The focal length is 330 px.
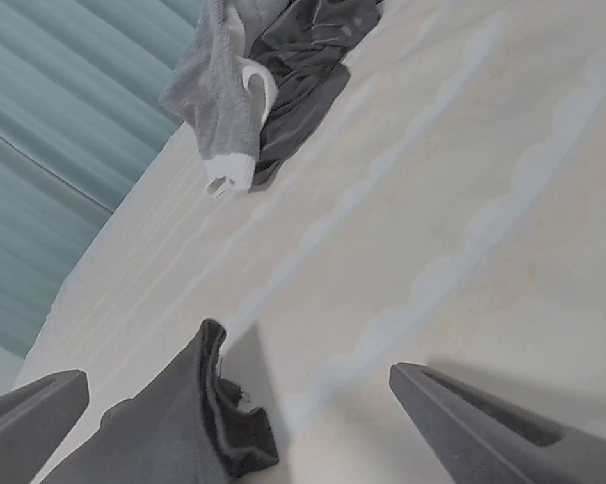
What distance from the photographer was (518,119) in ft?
0.432

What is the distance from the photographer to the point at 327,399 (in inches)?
5.17

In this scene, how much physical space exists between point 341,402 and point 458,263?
69 mm

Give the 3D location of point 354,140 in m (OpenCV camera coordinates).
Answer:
(0.036, -0.067, 0.219)

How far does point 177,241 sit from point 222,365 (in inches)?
8.63

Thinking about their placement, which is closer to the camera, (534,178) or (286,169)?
(534,178)

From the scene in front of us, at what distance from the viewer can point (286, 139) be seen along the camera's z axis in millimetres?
269

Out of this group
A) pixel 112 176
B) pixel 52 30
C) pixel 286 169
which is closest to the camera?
pixel 286 169

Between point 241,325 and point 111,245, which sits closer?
point 241,325

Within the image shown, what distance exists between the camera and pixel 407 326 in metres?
0.126

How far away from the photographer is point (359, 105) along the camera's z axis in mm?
237

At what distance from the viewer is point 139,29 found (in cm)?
115.8

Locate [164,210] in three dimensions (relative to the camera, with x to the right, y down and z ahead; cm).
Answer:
(-23.2, -5.1, 52.3)

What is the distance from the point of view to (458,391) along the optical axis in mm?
81

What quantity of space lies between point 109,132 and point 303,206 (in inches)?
60.93

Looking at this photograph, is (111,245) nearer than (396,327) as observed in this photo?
No

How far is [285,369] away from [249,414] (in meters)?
0.027

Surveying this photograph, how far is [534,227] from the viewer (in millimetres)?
109

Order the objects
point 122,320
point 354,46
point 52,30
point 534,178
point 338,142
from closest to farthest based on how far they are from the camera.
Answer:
point 534,178, point 338,142, point 354,46, point 122,320, point 52,30

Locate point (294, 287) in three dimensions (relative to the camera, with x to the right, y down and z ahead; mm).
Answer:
(-5, 25, 185)

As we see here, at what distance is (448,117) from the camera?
16.4 cm

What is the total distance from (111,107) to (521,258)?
1.660 metres

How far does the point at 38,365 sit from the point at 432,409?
0.960m
